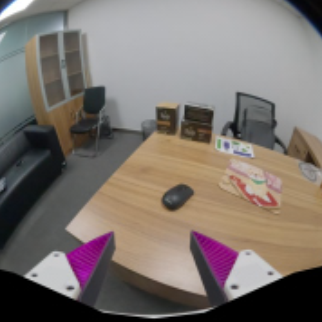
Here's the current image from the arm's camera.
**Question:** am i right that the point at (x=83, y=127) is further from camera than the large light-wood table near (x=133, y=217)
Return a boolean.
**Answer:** True

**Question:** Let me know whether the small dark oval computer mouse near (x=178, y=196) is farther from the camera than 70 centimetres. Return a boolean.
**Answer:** False

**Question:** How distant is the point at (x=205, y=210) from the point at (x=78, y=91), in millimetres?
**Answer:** About 2229 millimetres

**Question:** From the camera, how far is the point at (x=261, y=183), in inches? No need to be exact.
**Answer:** About 20 inches

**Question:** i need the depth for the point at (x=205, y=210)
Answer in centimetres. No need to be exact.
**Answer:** About 44 centimetres

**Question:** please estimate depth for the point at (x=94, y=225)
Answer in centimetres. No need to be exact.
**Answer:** About 40 centimetres

